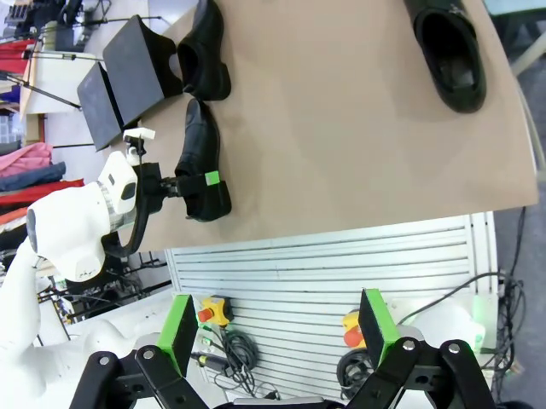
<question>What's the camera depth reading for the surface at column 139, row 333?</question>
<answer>848 mm</answer>
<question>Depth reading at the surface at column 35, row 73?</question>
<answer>2234 mm</answer>
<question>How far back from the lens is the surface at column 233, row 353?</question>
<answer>943 mm</answer>
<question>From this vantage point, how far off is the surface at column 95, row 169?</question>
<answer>3263 mm</answer>
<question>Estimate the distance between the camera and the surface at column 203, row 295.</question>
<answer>1027 mm</answer>
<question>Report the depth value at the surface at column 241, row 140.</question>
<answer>625 mm</answer>
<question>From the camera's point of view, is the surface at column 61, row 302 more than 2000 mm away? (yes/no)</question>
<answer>yes</answer>
